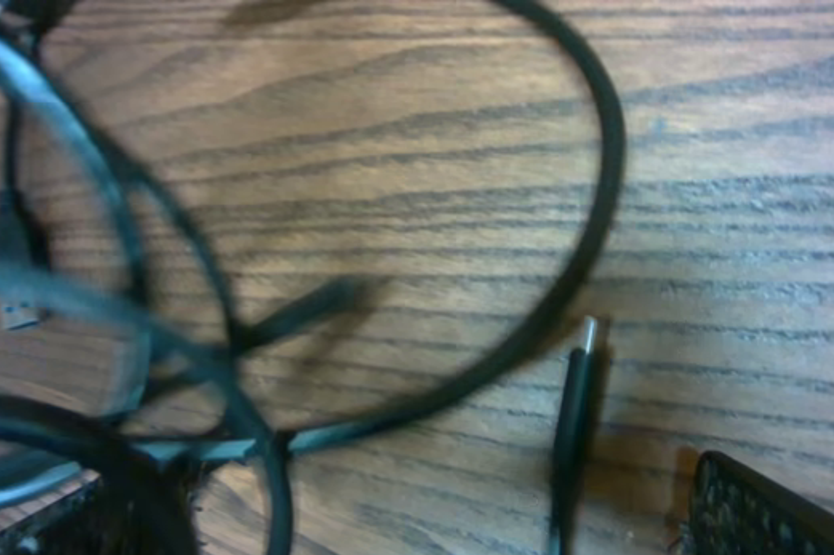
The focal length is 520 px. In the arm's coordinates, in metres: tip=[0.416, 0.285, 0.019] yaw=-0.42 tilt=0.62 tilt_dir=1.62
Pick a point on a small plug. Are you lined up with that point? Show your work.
Small plug: at (16, 239)
Spot straight below the gripper: (486, 449)
Gap right in the picture ≈ -0.172 m
Gap up in the picture ≈ 0.060 m
Picture right, in the arm's axes = (cos(yaw), sin(yaw)) = (cos(-0.42), sin(-0.42)) = (0.913, -0.408)
Picture up, in the arm's axes = (-sin(yaw), cos(yaw)) = (0.408, 0.913)
Move = gap right × picture right + gap up × picture up = -0.172 × (0.913, -0.408) + 0.060 × (0.408, 0.913) = (-0.133, 0.125) m
Goal = tip + move = (0.416, 0.285) + (-0.133, 0.125) = (0.283, 0.410) m
Length of the move = √((-0.133)² + 0.125²) = 0.183 m
Lined up (within 0.02 m)? 0.183 ≥ 0.02, so no
